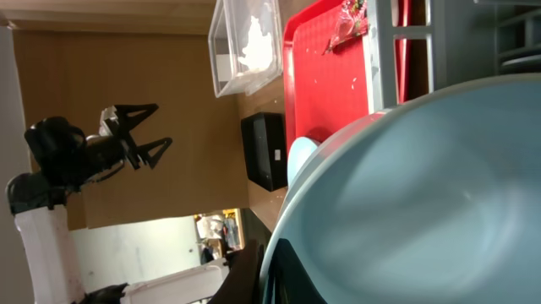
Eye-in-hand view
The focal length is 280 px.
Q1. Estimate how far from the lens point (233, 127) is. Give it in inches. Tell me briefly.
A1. Approximately 42.4in.

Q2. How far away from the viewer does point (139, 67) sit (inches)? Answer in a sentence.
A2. That's 38.9in.

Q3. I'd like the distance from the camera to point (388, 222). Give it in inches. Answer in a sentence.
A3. The depth is 5.4in.

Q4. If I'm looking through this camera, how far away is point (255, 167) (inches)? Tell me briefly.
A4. Looks like 31.1in.

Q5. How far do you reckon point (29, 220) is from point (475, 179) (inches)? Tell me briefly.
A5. Roughly 23.6in.

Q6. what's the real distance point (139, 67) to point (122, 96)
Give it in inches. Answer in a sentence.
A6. My estimate is 4.7in.

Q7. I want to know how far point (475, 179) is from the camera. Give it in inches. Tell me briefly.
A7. Roughly 5.0in from the viewpoint.

